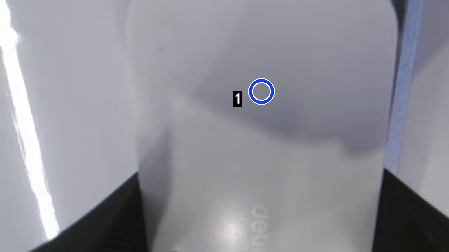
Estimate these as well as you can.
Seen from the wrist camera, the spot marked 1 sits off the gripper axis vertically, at 4.0 cm up.
